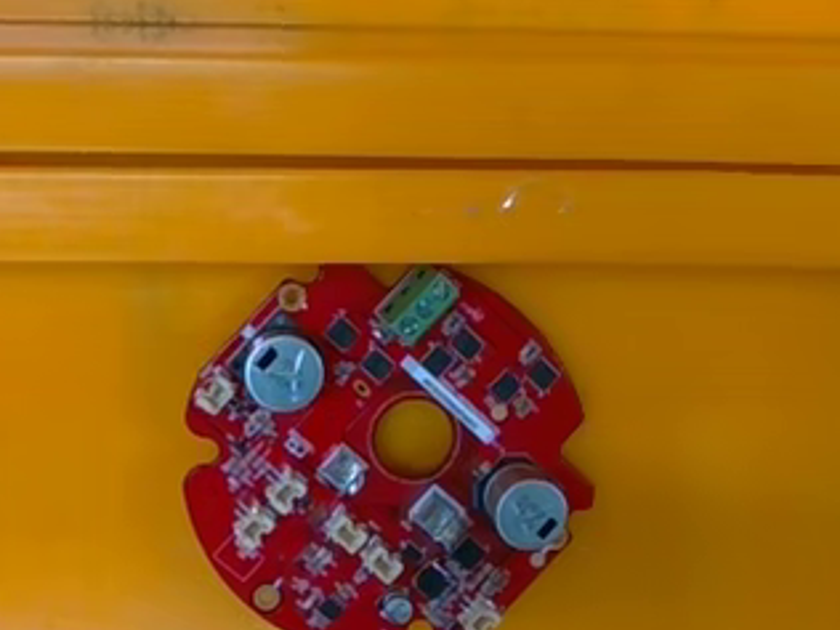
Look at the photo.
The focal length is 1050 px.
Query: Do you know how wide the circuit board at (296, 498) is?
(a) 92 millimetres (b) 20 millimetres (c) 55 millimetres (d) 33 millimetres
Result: a
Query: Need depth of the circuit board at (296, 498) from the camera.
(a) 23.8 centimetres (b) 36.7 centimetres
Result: a
